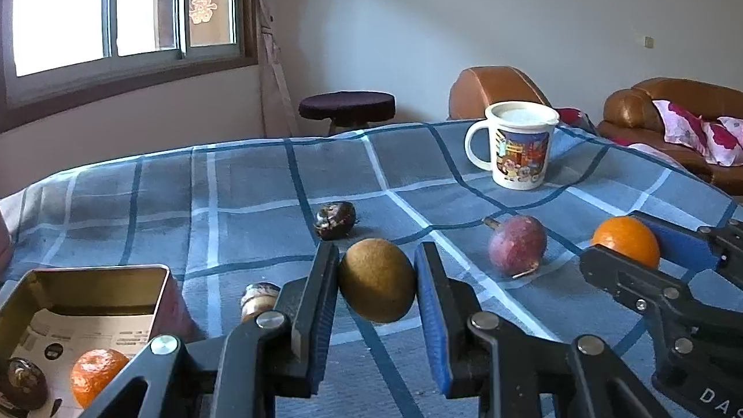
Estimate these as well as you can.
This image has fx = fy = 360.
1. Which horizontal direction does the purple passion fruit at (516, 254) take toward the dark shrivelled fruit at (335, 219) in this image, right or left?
Left.
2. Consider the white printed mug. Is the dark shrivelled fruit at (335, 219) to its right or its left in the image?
Left.
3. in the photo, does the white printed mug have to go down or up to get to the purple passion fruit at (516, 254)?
Down.
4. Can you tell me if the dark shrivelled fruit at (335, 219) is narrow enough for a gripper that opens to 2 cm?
No.
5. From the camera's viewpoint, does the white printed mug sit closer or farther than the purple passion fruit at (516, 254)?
Farther.
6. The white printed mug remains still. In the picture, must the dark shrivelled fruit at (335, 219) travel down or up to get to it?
Up.
